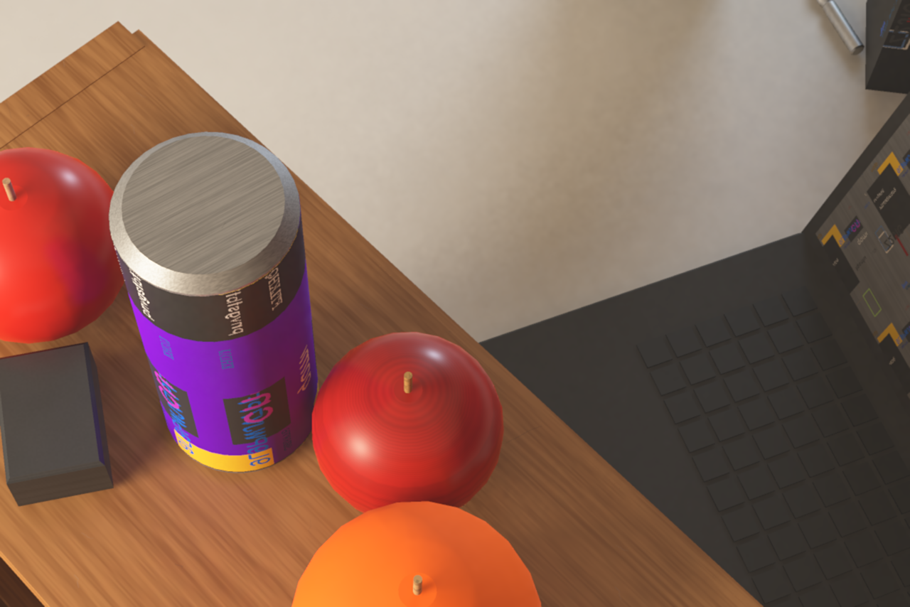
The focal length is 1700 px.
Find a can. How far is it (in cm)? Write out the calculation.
Position in the image: (220, 296)
Edges: (139, 327), (307, 277)
Span in pixels = √((307 − 139)² + (327 − 277)²) = 175 px
Actual span ≈ 5.1 cm
Distance = focal length × actual span / span in pixels = 1700 × 5.1 / 175 = 49.5 cm
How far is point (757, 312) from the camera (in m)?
1.006
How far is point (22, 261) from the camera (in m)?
0.550
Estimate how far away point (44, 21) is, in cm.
110.8
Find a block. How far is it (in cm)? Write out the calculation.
Position in the image: (52, 425)
Edges: (41, 350), (61, 497)
Span in pixels = √((61 − 41)² + (497 − 350)²) = 148 px
Actual span ≈ 5.0 cm
Distance = focal length × actual span / span in pixels = 1700 × 5.0 / 148 = 57.4 cm
